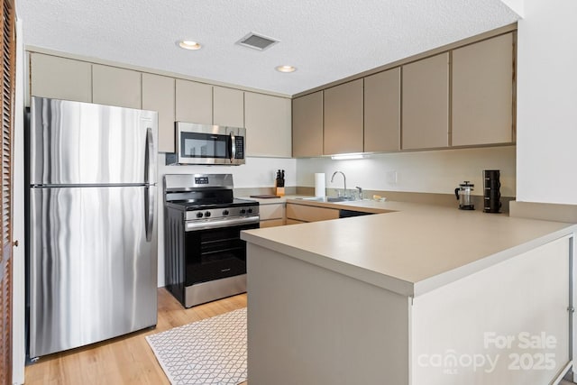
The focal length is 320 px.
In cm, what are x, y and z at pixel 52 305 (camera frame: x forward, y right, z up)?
(204, -148, -71)

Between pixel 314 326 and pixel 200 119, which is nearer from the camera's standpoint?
pixel 314 326

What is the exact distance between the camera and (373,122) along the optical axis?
2.91m

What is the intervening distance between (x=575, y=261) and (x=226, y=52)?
103 inches

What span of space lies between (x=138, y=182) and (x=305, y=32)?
1.54 metres

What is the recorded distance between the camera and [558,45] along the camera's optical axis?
182 cm

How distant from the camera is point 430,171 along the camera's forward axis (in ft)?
9.36

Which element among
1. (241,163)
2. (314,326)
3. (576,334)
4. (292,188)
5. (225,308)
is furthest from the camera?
(292,188)

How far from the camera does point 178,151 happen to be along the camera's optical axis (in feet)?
9.87

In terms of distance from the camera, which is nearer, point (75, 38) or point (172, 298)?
point (75, 38)

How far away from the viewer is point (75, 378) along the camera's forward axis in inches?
73.7

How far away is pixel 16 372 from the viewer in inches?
69.6

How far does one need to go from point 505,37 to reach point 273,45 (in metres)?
1.51

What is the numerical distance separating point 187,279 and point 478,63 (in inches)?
108

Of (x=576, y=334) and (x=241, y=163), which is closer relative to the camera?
(x=576, y=334)

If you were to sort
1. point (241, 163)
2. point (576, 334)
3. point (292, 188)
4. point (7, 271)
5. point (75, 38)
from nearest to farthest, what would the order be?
point (7, 271) < point (576, 334) < point (75, 38) < point (241, 163) < point (292, 188)

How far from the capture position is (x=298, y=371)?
118 centimetres

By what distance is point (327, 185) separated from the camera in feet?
12.7

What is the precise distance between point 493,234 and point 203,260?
88.5 inches

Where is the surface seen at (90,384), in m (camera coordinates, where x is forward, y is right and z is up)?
(1.81, -1.10, -1.07)

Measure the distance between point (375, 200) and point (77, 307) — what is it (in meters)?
2.55

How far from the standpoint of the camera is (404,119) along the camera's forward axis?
2.66 m

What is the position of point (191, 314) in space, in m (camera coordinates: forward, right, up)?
(2.72, -0.81, -1.02)
